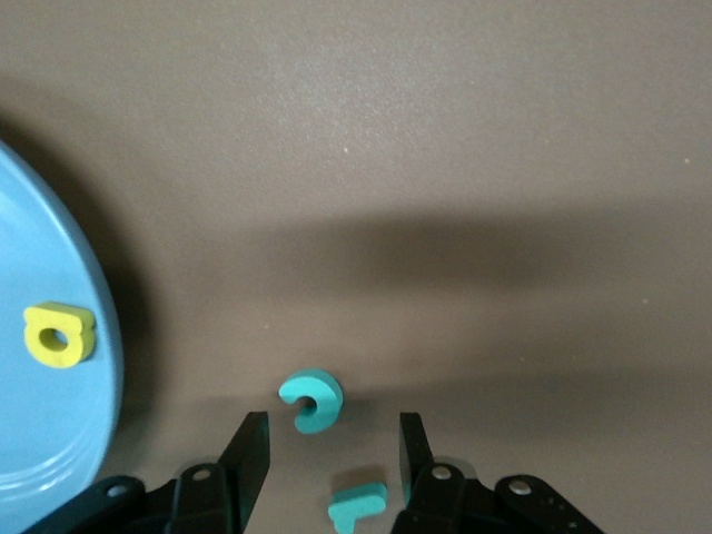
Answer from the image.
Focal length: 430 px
### Do you think the point at (x=636, y=176) or the point at (x=218, y=389) is closer to the camera?
the point at (x=636, y=176)

### The point at (x=633, y=215) is how far from the camera (mm)?
147 millimetres

### How far back from the lens is the point at (x=615, y=435) (mm)?
166 millimetres

### What's the as-the-crow-flies distance from the point at (x=218, y=389) to the point at (x=633, y=215) (mm)?
171 millimetres

